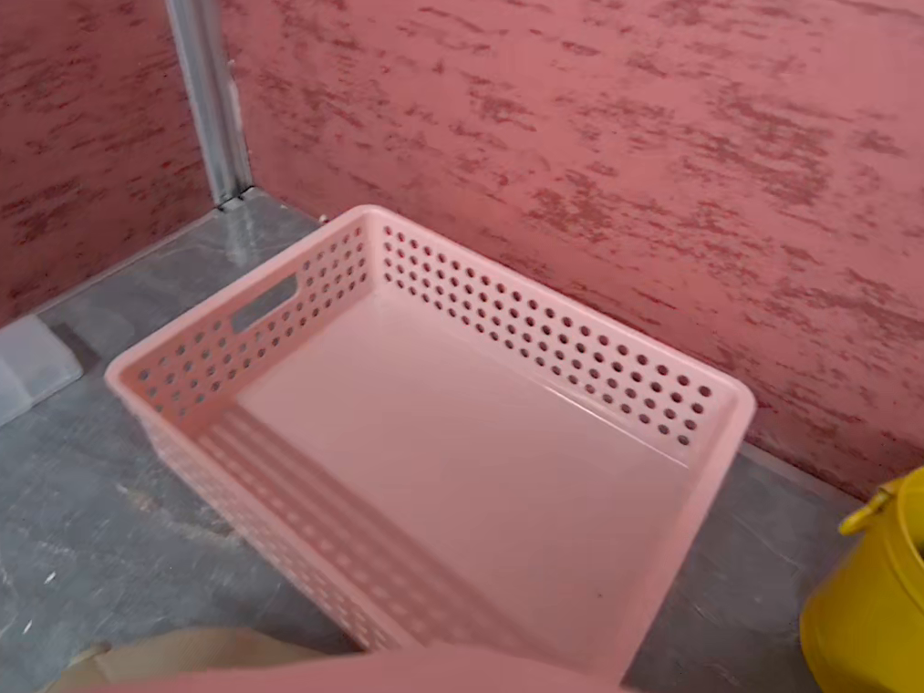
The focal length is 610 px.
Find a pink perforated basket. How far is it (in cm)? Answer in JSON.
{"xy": [512, 322], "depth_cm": 48.4}
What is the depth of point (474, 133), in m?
0.50
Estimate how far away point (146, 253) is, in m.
0.66
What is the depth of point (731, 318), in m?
0.44
